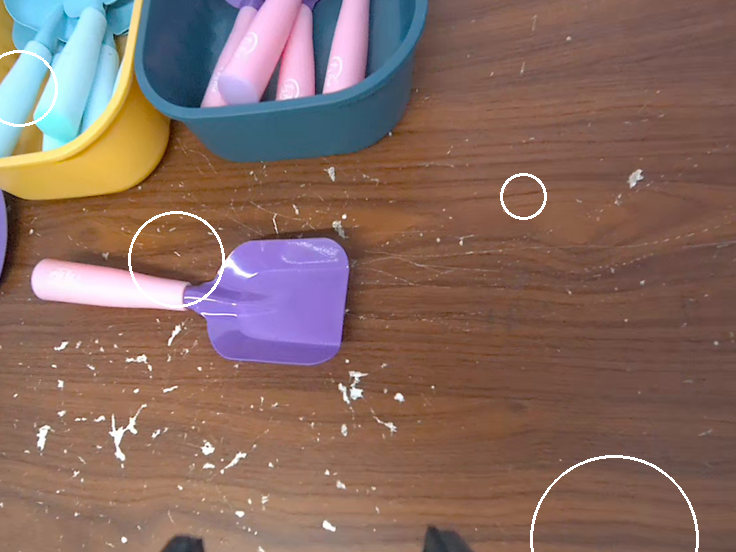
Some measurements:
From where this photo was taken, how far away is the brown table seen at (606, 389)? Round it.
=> approximately 24 centimeters
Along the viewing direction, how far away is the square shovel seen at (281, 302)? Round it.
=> approximately 26 centimeters
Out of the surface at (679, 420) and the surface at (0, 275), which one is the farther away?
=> the surface at (0, 275)
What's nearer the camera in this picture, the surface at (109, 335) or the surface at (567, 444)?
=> the surface at (567, 444)
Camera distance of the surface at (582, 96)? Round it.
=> approximately 29 centimeters
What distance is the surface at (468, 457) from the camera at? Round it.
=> approximately 24 centimeters
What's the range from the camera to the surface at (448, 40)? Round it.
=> approximately 32 centimeters
